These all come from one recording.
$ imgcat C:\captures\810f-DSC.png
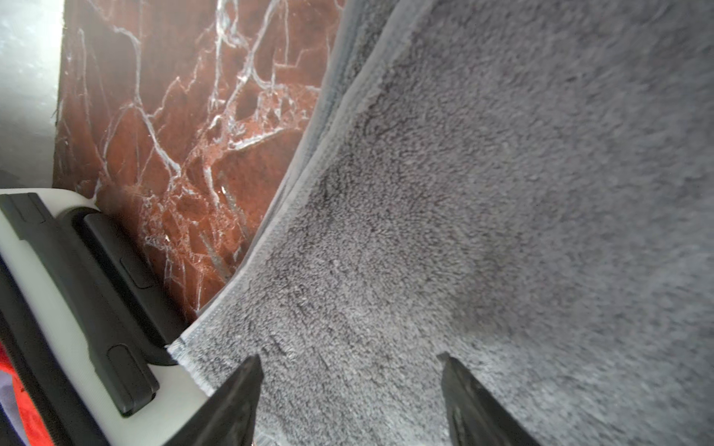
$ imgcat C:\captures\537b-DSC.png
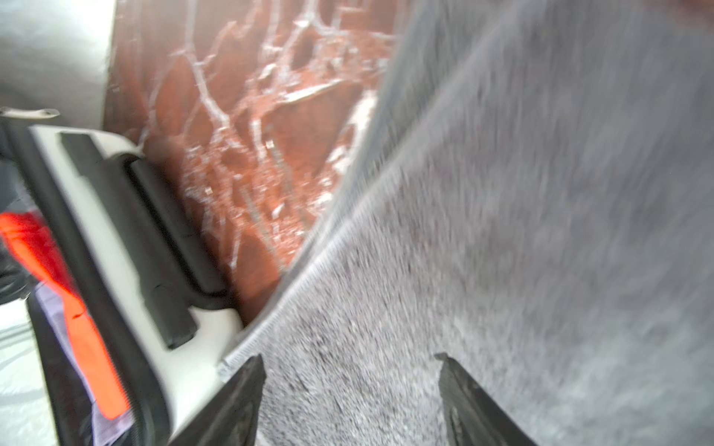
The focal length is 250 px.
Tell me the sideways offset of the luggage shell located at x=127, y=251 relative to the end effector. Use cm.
left 17.7
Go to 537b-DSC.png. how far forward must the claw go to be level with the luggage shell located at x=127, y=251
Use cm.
11.4
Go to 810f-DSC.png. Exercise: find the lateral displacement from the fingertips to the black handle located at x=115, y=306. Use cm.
left 19.7
